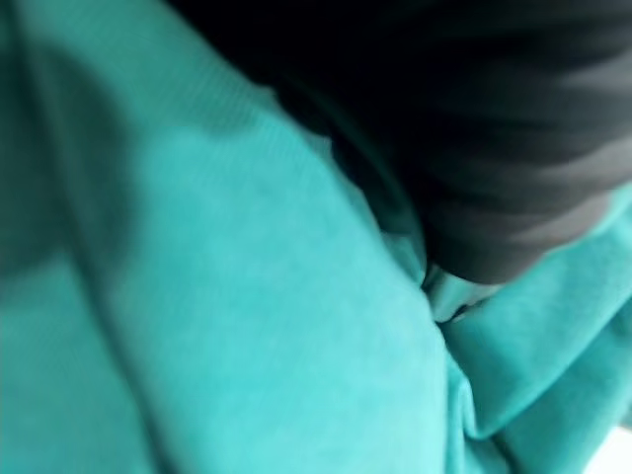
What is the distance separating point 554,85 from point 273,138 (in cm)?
6.1

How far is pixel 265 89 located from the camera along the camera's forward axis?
0.223ft

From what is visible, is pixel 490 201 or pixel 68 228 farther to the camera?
pixel 490 201

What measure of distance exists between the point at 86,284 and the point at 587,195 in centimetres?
12.3

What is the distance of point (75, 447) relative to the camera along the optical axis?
0.239ft

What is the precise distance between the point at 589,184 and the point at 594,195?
0.034 feet

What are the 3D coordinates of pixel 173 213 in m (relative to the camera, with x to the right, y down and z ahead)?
(-0.039, -0.008, 0.077)

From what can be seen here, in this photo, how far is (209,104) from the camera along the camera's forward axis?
62 millimetres

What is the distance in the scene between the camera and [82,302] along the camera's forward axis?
0.06 metres

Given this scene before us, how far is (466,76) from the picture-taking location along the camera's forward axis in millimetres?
64

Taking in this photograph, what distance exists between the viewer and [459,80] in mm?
65

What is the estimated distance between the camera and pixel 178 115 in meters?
0.06

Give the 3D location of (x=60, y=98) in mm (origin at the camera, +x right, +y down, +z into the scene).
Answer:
(-50, -28, 57)

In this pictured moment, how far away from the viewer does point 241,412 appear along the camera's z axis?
0.295ft

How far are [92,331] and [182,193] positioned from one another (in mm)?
35

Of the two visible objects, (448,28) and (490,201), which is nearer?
(448,28)

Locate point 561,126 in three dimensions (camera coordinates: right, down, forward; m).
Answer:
(0.052, -0.026, 0.065)

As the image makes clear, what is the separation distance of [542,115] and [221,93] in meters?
0.07

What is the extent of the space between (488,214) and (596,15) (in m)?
0.05

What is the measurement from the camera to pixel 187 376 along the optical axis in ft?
0.28
